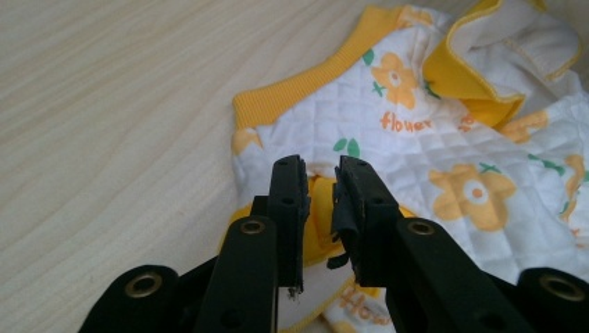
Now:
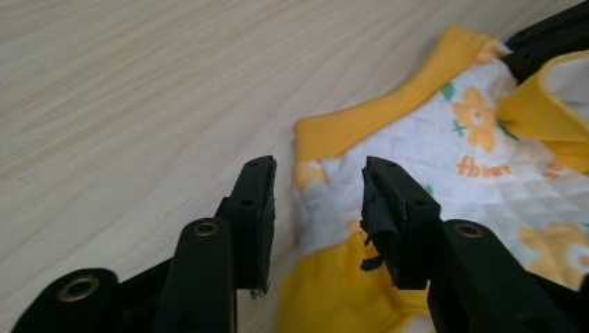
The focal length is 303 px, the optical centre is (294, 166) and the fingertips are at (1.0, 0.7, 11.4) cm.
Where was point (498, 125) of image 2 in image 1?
[417, 85]
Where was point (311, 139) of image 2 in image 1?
[248, 110]
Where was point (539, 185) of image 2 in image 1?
[453, 136]
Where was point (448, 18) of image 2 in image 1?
out of view
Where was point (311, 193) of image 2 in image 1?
[247, 155]
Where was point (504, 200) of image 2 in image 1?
[423, 150]
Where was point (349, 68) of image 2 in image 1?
[284, 48]
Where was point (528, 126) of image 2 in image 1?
[445, 86]
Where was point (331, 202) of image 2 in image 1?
[264, 161]
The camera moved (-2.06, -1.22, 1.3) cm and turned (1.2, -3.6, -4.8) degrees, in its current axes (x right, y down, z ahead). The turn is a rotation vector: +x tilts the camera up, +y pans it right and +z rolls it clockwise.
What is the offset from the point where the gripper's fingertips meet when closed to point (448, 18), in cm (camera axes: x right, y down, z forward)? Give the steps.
In image 1: out of view, so can't triangulate
Depth ~ 19.4 cm
Right of the camera = (x - centre x) * depth / focal length = (448 - 294) * 19.4 / 303 = 9.9 cm
Down from the camera = (y - centre y) * depth / focal length = (18 - 166) * 19.4 / 303 = -9.5 cm
Offset = (right, down, depth) - fingertips = (9.9, -9.5, 19.4) - (1.0, 0.7, 11.4) = (8.9, -10.2, 8.0) cm
Between the fingers? no
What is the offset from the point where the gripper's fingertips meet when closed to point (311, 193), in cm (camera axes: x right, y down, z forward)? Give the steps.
In image 1: (247, 155)
Lens distortion: small
Without the rotation = (247, 155) rotated by (-1.2, 3.6, 4.8) degrees = (267, 158)
Shift in x = 267 - 311 = -44 px
Pixels from centre = 267 - 294 = -27 px
Depth = (focal length * move right - pixels from centre * move ahead) / shift = (303 * (-2.06) - (-27) * 1.3) / (-44) = (-624.18 - (-35.1)) / (-44) = -589.08 / (-44) = 13.4 cm
Right of the camera = (x - centre x) * depth / focal length = (311 - 294) * 13.4 / 303 = 0.8 cm
Down from the camera = (y - centre y) * depth / focal length = (193 - 166) * 13.4 / 303 = 1.2 cm
Offset = (right, down, depth) - fingertips = (0.8, 1.2, 13.4) - (1.0, 0.7, 11.4) = (-0.2, 0.5, 2.0) cm
Between the fingers? no
